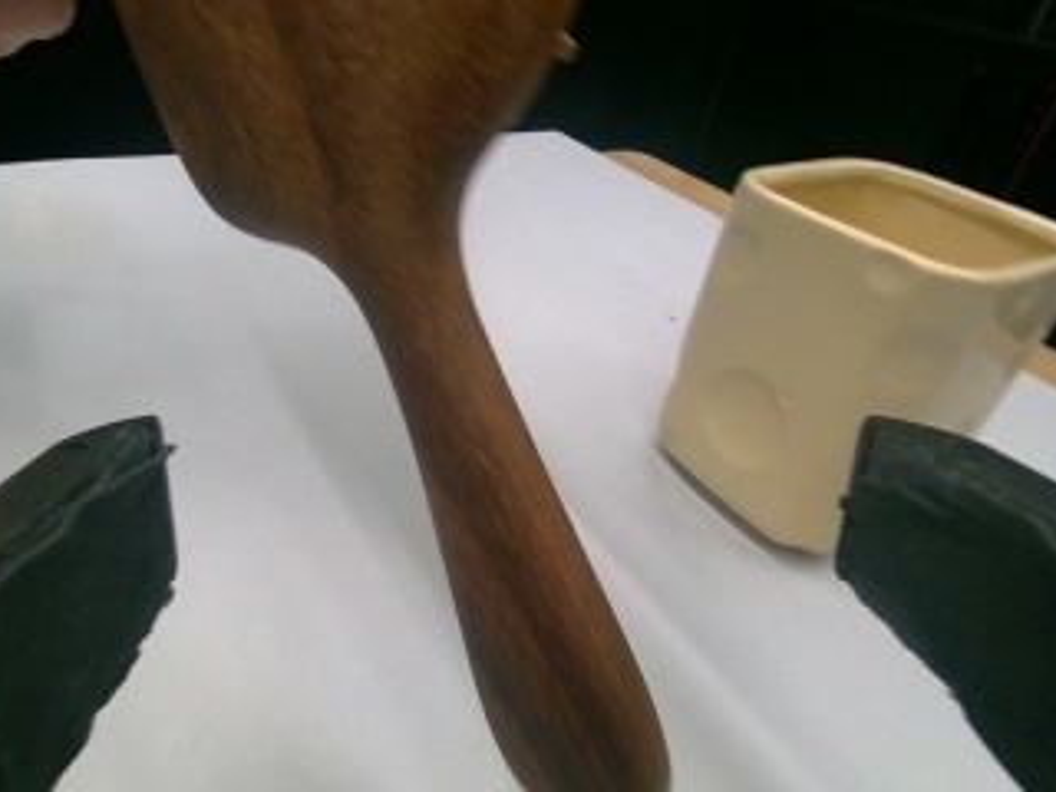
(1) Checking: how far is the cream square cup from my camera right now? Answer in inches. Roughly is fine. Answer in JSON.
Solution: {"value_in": 7}
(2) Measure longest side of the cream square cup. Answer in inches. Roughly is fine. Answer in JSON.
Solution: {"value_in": 5}
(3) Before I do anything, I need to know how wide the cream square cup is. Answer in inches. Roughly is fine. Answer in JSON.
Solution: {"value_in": 4}
